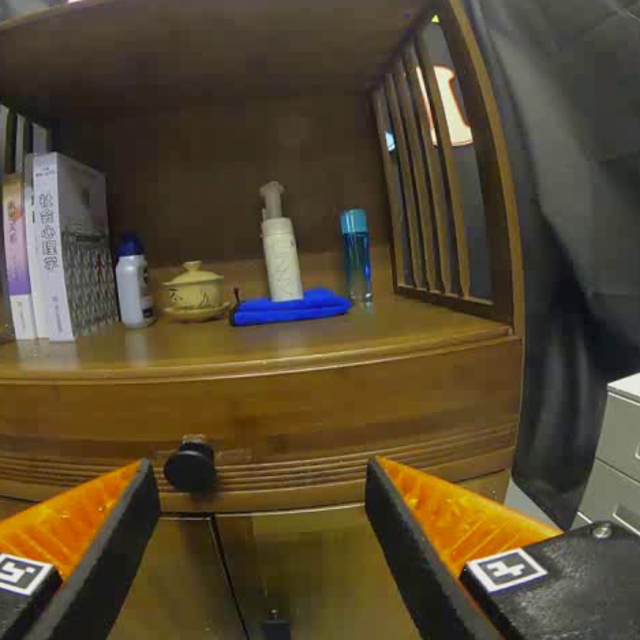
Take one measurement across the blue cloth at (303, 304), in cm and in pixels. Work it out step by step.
Real size: about 13.4 cm
Edge pixels: (231, 315), (346, 299)
Apparent size = sqrt((346 - 231)^2 + (315 - 299)^2) = 116 px
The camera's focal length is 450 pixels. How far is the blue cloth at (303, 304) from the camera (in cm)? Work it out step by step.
Distance = focal length * real size / apparent size = 450 * 13.4 / 116 = 52.0 cm
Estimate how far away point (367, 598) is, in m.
0.332
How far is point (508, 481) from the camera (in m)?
0.322
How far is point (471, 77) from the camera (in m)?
0.314
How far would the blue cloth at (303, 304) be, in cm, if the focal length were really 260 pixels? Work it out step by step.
Distance = focal length * real size / apparent size = 260 * 13.4 / 116 = 30.0 cm
